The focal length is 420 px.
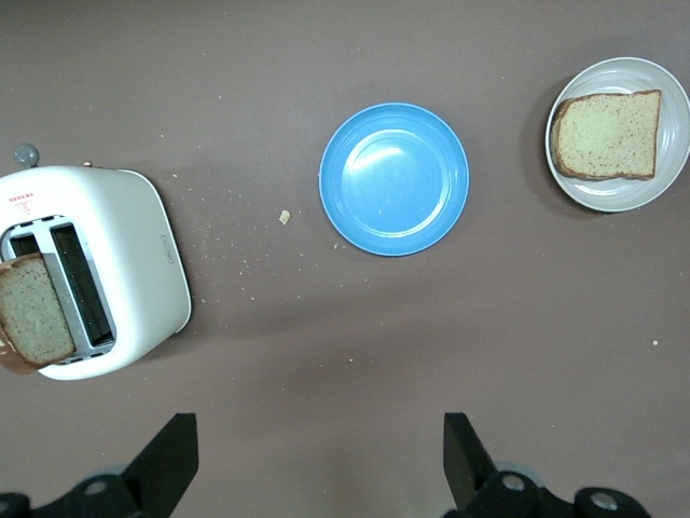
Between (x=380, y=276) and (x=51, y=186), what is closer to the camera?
(x=51, y=186)

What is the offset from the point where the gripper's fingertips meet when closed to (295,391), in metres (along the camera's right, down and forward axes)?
(-0.067, 0.125, 0.450)

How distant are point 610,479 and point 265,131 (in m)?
0.74

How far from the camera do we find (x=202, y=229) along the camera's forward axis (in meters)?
0.58

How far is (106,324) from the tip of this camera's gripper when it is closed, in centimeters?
37.7

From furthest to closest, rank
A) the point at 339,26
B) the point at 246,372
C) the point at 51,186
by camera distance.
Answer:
the point at 246,372, the point at 339,26, the point at 51,186

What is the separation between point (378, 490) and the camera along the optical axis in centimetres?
64.1

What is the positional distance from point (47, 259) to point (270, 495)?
1.509 ft

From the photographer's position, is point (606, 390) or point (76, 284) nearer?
point (76, 284)

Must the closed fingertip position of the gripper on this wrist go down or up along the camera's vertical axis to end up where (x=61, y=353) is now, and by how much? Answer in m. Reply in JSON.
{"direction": "down", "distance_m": 0.028}

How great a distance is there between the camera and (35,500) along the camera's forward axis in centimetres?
62.9

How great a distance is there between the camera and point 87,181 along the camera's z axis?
0.42 meters

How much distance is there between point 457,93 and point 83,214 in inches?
18.57

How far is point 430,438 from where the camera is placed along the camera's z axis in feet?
2.07

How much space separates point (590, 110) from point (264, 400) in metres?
0.60

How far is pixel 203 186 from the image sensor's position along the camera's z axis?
0.57 m

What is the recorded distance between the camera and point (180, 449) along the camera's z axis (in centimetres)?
13.6

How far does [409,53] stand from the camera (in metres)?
0.55

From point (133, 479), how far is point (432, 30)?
1.945 ft

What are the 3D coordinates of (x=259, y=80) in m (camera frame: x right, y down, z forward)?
(-0.118, -0.242, 0.550)

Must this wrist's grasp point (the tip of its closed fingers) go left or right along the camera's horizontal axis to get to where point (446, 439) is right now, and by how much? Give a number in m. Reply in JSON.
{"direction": "right", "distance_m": 0.045}

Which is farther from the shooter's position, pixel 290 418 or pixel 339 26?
pixel 290 418

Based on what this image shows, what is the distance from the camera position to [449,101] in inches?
22.09

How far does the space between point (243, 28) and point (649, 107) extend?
0.54 meters

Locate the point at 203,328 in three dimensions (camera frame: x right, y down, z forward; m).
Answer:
(-0.208, 0.093, 0.596)

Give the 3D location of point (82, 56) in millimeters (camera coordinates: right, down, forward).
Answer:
(-346, -269, 539)

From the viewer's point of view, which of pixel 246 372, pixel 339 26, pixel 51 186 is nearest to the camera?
pixel 51 186
